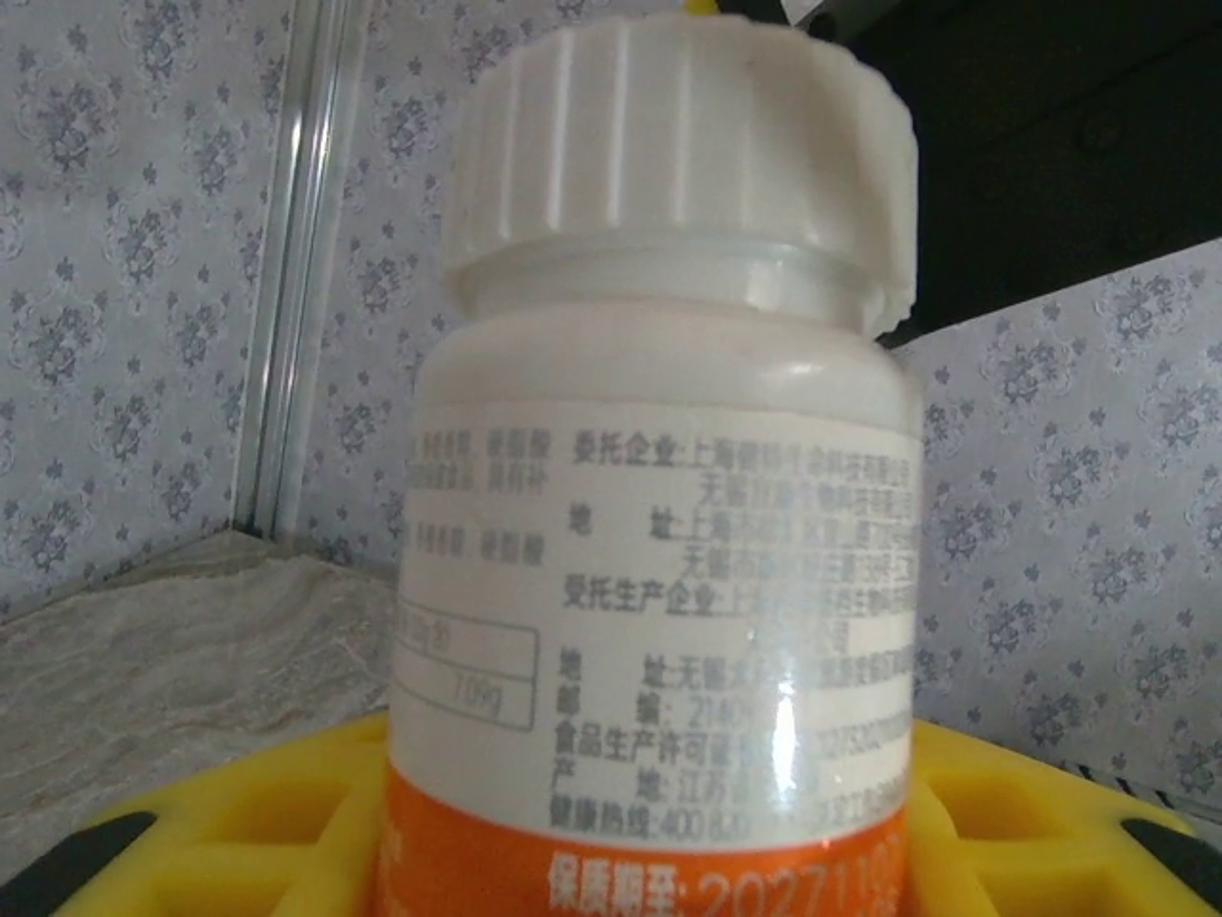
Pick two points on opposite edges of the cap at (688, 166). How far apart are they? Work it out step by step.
Physical span ≈ 4.5 cm
Edge pixels: (455, 149), (914, 184)
Span in pixels = √((914 - 455)² + (184 - 149)²) = 460 px
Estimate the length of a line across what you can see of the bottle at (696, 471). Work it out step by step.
Physical span ≈ 4.7 cm
Edge pixels: (409, 460), (916, 481)
Span in pixels = √((916 - 409)² + (481 - 460)²) = 507 px
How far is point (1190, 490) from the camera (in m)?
0.55
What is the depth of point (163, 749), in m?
0.39
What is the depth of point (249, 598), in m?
0.54
